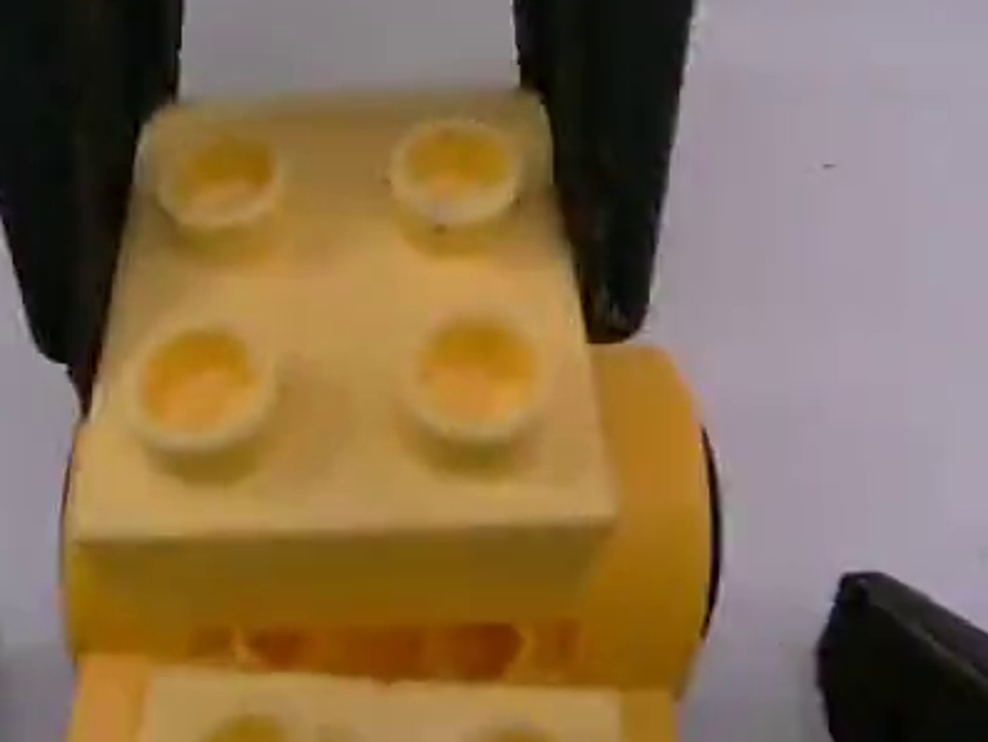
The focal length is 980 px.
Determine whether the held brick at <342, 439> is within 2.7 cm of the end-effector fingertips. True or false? False
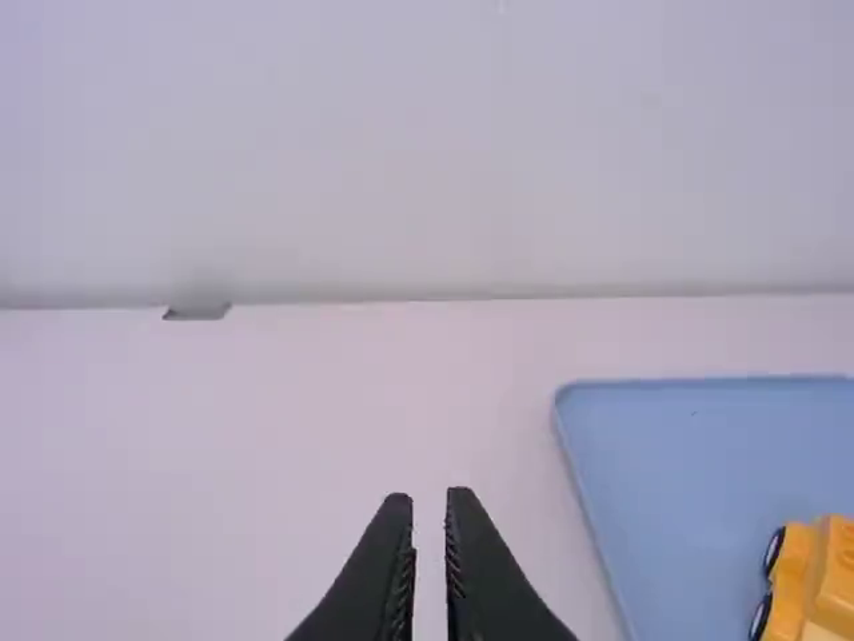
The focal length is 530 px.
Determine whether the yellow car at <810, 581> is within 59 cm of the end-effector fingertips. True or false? True
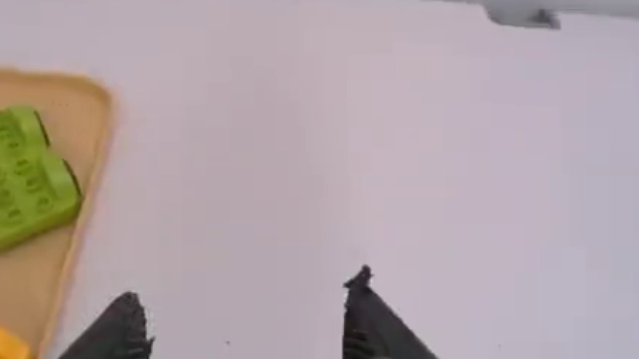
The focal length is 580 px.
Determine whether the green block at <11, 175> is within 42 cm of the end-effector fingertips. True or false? True
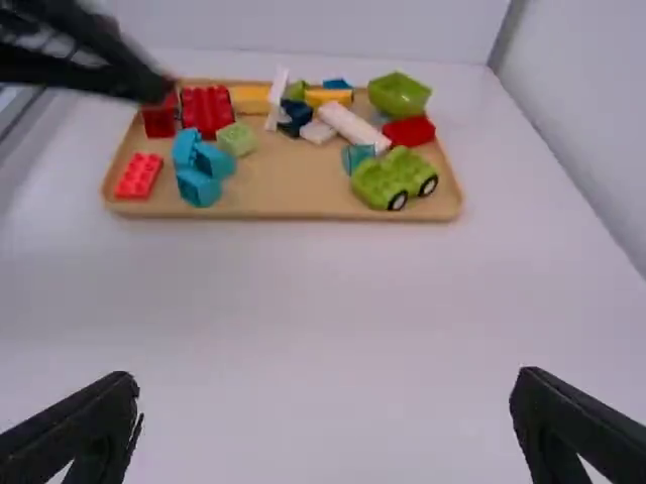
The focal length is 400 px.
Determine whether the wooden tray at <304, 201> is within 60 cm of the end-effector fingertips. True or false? True
